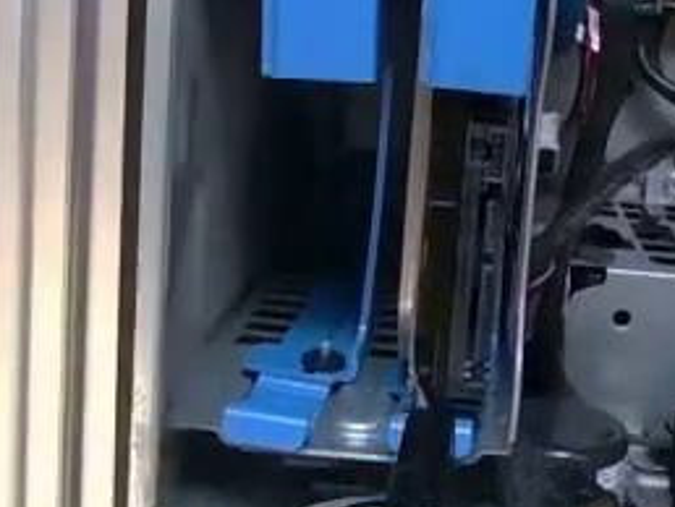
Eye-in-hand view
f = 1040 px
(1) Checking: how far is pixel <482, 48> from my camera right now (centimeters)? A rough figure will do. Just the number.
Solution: 19
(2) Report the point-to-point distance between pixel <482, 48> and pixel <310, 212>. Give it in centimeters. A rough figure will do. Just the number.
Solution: 15
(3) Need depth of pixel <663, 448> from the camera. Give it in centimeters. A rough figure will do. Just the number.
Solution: 25
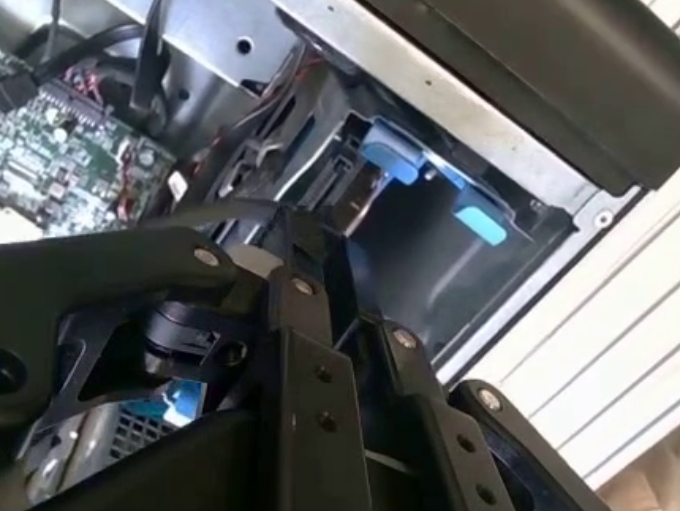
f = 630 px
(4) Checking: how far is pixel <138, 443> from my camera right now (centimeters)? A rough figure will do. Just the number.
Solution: 26
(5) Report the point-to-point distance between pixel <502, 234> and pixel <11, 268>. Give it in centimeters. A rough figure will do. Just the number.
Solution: 13
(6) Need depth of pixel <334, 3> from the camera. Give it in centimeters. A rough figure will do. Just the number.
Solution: 14
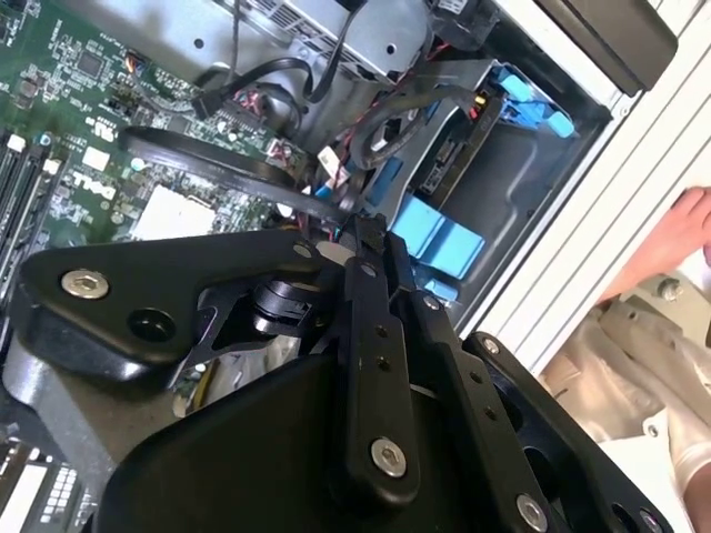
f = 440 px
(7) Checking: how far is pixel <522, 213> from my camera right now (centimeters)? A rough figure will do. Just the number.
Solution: 25
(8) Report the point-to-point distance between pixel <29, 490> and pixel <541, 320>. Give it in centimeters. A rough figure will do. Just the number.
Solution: 48
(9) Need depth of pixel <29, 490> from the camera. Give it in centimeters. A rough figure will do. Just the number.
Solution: 30
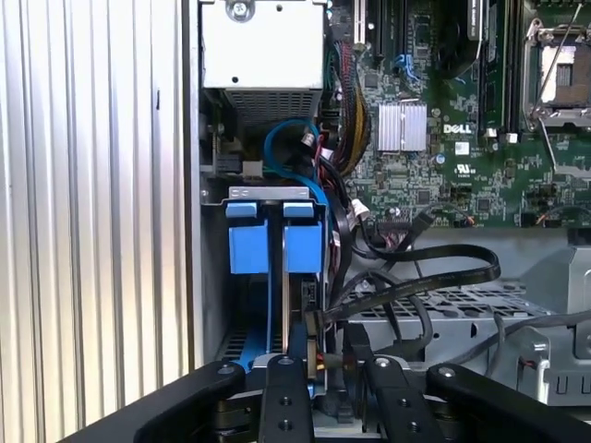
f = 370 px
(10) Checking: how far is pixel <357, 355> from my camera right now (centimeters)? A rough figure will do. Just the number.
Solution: 13
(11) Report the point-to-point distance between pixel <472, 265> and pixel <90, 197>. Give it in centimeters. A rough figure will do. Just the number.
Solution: 38
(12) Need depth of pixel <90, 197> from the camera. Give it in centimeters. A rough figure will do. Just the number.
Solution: 35
